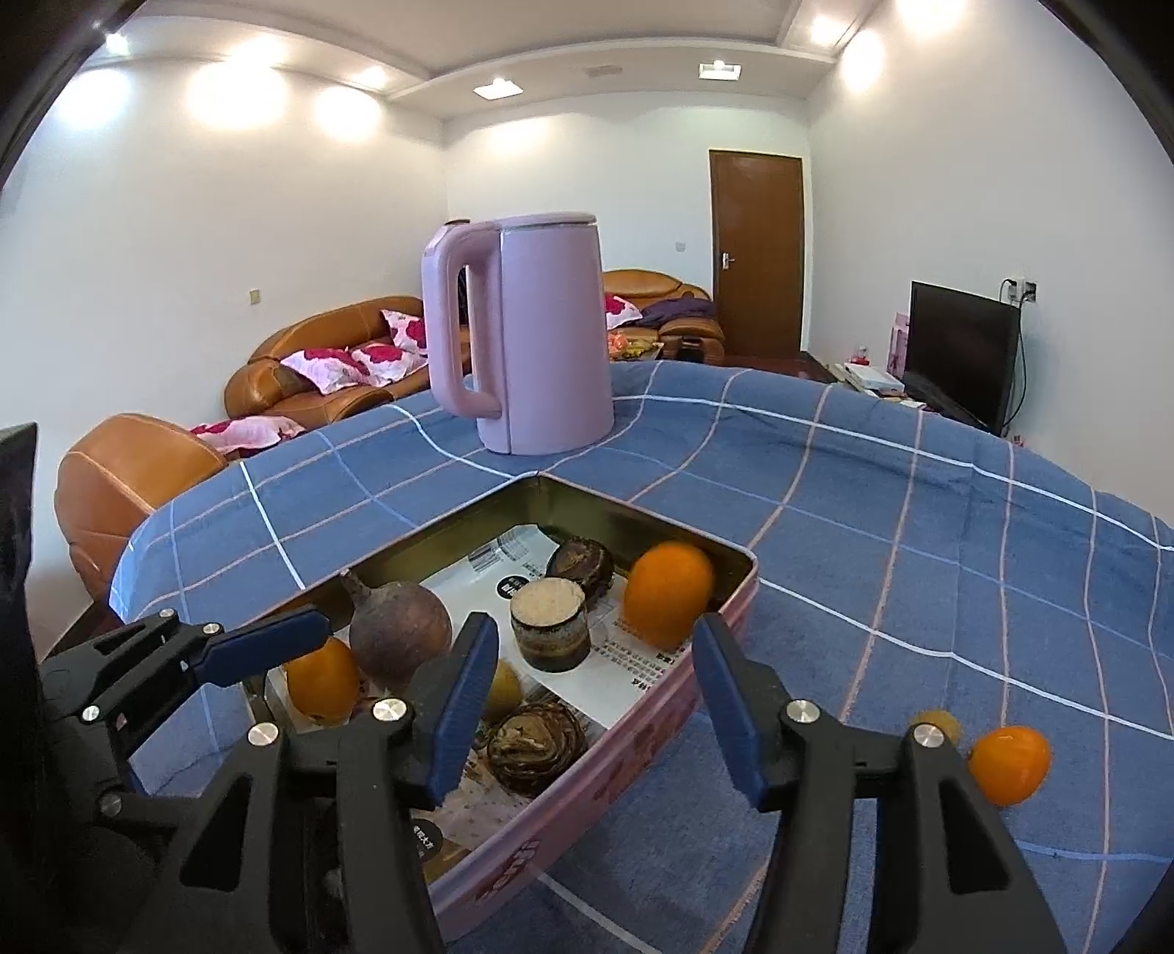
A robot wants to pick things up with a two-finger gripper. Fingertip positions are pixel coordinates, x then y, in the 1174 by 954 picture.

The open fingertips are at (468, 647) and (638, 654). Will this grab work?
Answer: No

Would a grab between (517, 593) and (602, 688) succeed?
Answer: Yes

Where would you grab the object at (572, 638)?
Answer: [[511, 667], [588, 608]]

